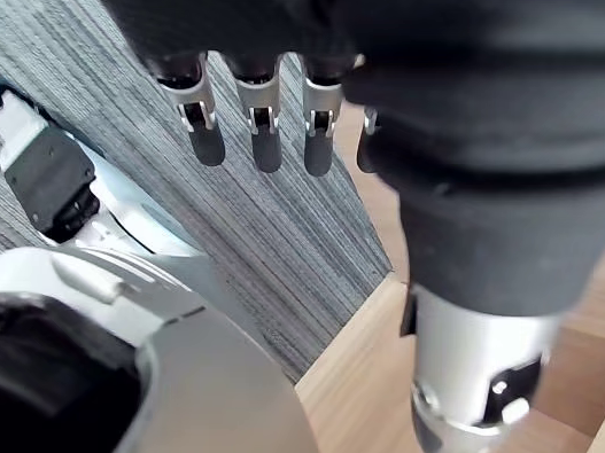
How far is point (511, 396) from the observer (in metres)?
0.062

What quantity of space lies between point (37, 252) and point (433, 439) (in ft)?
0.482

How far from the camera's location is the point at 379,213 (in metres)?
0.664

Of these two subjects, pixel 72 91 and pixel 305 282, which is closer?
pixel 72 91

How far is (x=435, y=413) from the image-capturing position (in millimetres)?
80

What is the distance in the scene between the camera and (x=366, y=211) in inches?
30.03

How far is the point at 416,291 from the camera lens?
0.208 ft

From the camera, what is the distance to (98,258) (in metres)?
0.135

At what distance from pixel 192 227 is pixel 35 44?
0.332 meters

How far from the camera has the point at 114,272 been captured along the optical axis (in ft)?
0.418

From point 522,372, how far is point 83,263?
134mm

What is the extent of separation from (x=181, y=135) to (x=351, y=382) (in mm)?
562

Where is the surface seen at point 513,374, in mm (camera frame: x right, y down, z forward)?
(36, 25, 58)

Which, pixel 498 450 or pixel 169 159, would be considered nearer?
pixel 169 159

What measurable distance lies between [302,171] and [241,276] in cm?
23.6

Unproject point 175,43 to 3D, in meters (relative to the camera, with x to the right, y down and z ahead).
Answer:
(-0.023, -0.034, 0.064)

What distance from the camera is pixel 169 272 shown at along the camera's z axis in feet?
0.570

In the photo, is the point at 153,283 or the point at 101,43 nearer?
the point at 153,283

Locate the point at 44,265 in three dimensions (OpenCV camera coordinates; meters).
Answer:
(-0.091, 0.014, 0.123)

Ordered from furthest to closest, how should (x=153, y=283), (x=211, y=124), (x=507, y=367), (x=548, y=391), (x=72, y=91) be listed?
(x=548, y=391) > (x=72, y=91) > (x=211, y=124) > (x=153, y=283) > (x=507, y=367)

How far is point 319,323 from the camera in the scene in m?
0.729

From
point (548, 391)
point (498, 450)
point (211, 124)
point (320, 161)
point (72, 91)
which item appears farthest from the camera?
point (498, 450)

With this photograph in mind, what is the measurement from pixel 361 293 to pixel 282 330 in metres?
0.200
